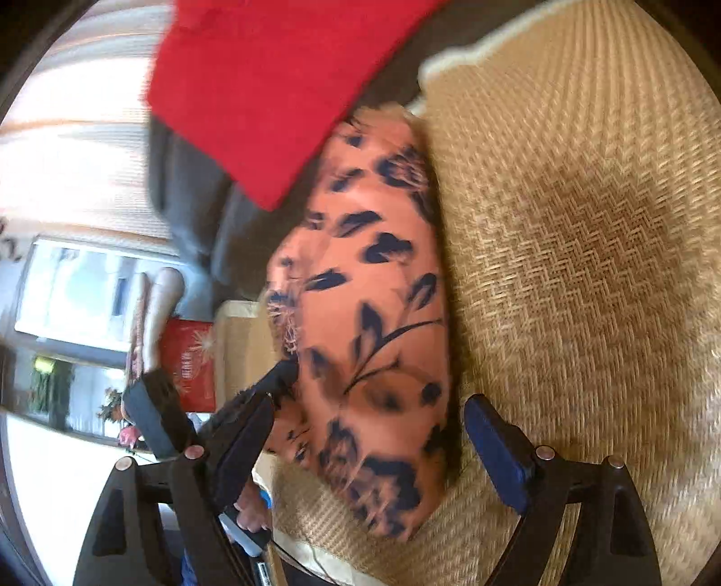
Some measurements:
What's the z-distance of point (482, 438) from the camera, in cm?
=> 9cm
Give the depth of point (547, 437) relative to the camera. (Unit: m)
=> 0.10m
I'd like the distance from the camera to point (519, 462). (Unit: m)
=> 0.06m
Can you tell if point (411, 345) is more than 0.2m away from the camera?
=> no
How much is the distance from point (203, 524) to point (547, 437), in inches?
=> 5in
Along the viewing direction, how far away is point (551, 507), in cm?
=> 4cm
